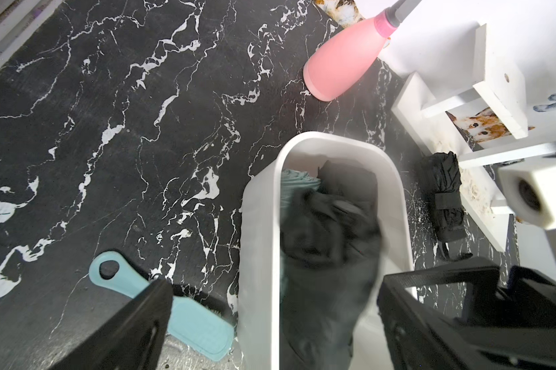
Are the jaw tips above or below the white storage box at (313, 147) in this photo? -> below
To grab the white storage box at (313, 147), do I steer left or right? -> right
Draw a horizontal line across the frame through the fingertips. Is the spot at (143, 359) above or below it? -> below
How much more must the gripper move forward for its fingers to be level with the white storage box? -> 148 millimetres
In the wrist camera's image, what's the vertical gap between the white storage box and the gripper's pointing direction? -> 1 millimetre up
